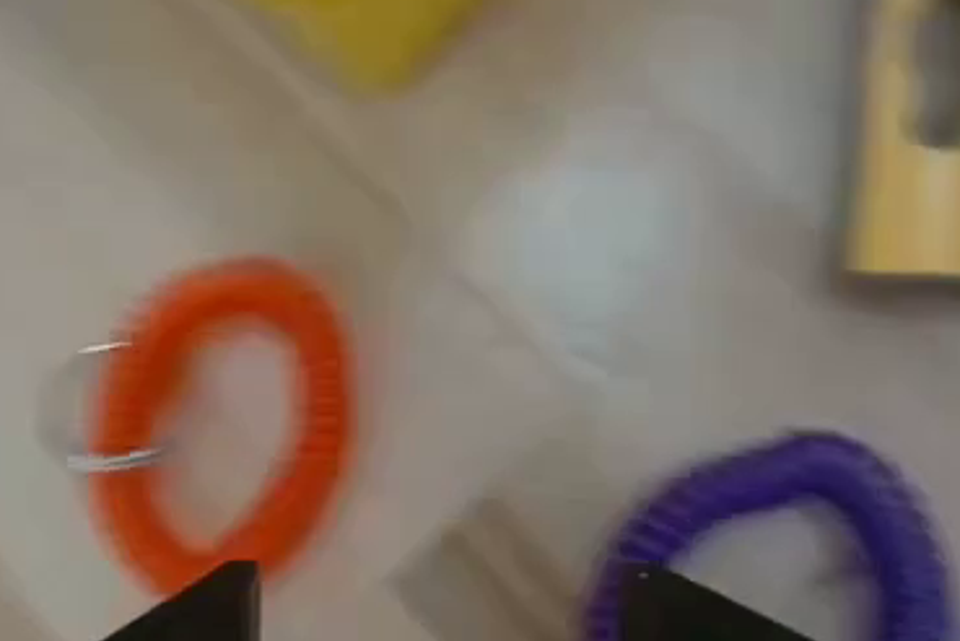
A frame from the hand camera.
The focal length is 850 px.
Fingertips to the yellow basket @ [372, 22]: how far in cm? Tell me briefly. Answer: Roughly 8.6 cm.
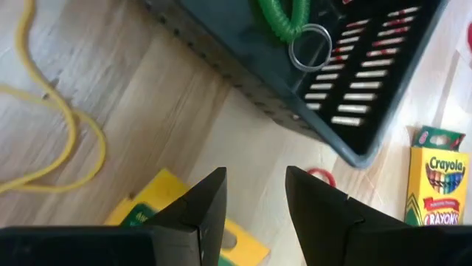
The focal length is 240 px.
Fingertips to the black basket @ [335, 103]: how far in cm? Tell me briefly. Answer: Roughly 5.1 cm.
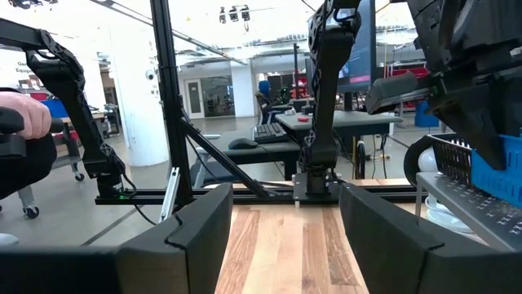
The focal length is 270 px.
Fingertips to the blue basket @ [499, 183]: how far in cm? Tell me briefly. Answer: Roughly 23.5 cm.
